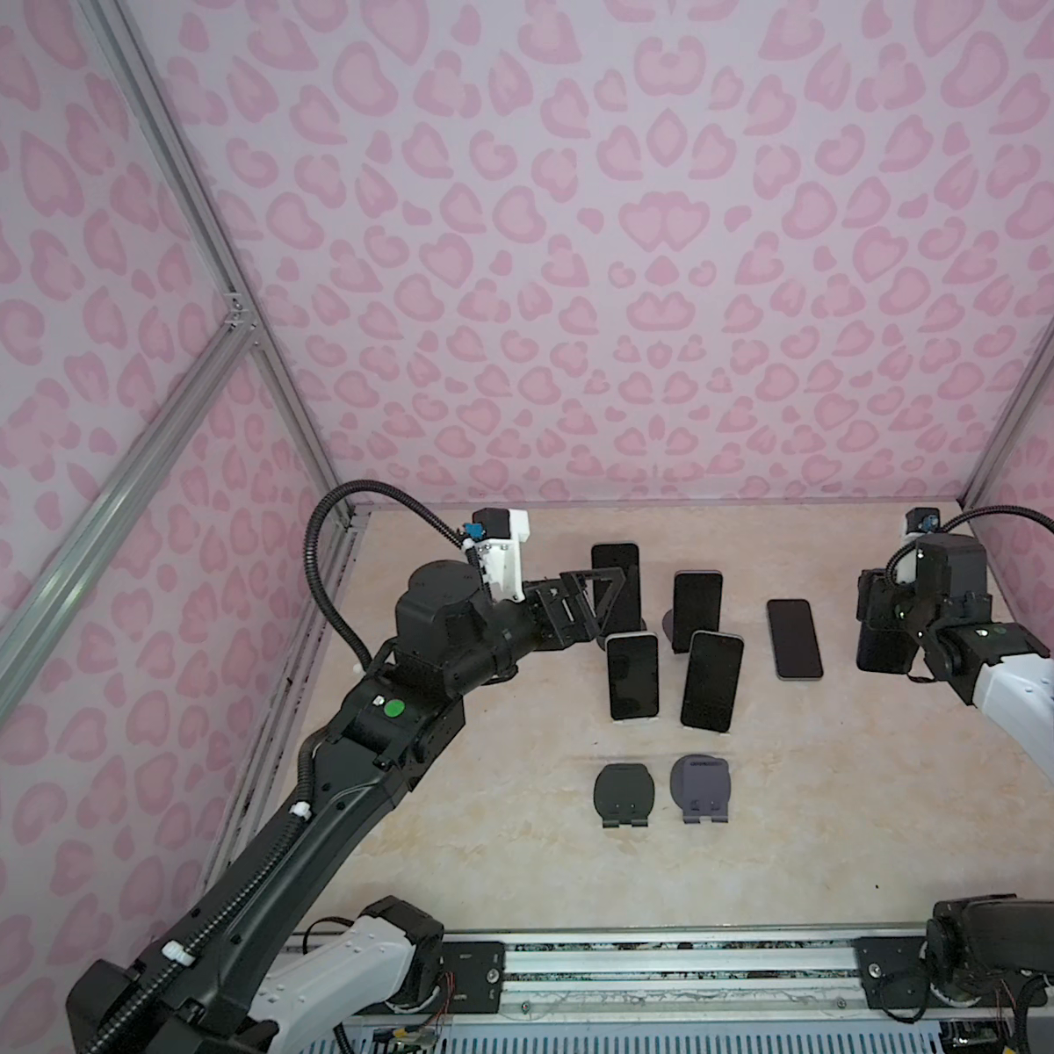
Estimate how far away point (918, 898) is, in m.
0.811
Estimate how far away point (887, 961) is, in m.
0.755
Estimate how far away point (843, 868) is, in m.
0.832
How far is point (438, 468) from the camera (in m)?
1.200
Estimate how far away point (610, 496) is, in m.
1.252
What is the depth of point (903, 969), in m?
0.751
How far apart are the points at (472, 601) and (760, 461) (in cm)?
79.8
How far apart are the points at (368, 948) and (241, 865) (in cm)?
22.1
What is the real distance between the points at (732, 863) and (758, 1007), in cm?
15.2
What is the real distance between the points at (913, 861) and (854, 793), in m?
0.102
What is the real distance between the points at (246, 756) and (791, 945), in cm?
79.3
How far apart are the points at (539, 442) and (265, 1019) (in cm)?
87.8
